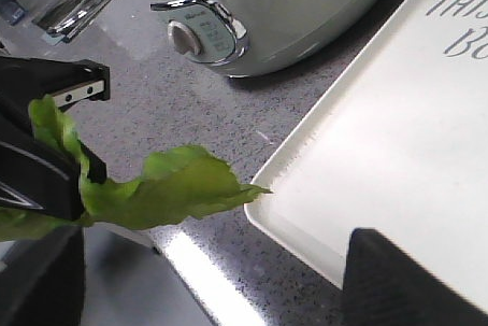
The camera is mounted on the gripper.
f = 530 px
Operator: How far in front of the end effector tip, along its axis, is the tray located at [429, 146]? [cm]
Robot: 21.0 cm
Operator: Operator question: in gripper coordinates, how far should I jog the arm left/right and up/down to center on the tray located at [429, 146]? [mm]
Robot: Right 135 mm / down 58 mm
